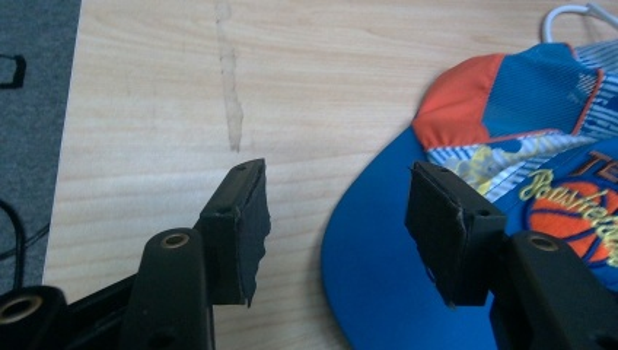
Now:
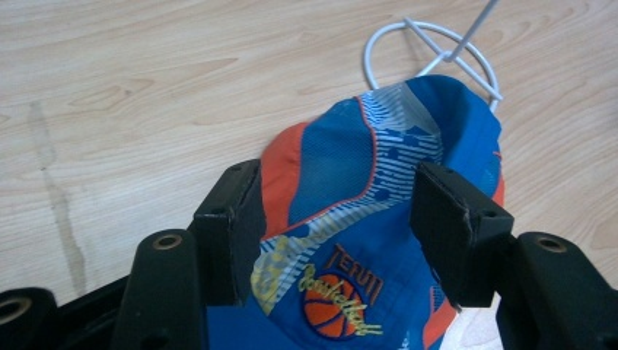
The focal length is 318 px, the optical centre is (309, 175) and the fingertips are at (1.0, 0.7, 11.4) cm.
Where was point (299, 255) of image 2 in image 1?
[521, 163]
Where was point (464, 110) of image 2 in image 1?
out of view
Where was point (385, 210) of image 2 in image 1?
out of view
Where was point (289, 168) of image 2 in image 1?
[476, 94]
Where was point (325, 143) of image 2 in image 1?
[528, 76]
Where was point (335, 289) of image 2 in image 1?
[591, 200]
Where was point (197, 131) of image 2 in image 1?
[370, 39]
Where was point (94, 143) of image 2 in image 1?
[268, 15]
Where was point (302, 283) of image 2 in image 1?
[527, 191]
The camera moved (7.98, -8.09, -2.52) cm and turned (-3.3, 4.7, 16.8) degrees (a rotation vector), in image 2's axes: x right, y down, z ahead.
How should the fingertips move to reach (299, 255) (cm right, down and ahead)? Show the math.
Match in image 1: (521, 163)
Lens distortion: small
Without the rotation = (521, 163) rotated by (3.3, -4.7, -16.8) degrees = (473, 91)
Parallax in x = 473 - 299 = 174 px
Pixels from centre = 473 - 309 = 164 px
Depth = (focal length · move right - pixels from centre · move ahead) / parallax = (318 · 7.98 - 164 · (-2.52)) / 174 = (2537.64 - (-413.28)) / 174 = 2950.92 / 174 = 17.0 cm
Right of the camera = (x - centre x) · depth / focal length = (299 - 309) · 17.0 / 318 = -0.5 cm
Down from the camera = (y - centre y) · depth / focal length = (255 - 175) · 17.0 / 318 = 4.3 cm
Offset = (right, down, depth) - fingertips = (-0.5, 4.3, 17.0) - (1.0, 0.7, 11.4) = (-1.5, 3.6, 5.6) cm
Would the fingertips close on that exact spot? no
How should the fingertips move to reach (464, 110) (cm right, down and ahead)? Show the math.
Match in image 1: out of view, so can't triangulate
Depth by eye ≈ 16.7 cm
Right of the camera = (x - centre x) · depth / focal length = (464 - 309) · 16.7 / 318 = 8.1 cm
Down from the camera = (y - centre y) · depth / focal length = (110 - 175) · 16.7 / 318 = -3.4 cm
Offset = (right, down, depth) - fingertips = (8.1, -3.4, 16.7) - (1.0, 0.7, 11.4) = (7.1, -4.1, 5.3) cm
Would the fingertips close on that exact spot? no
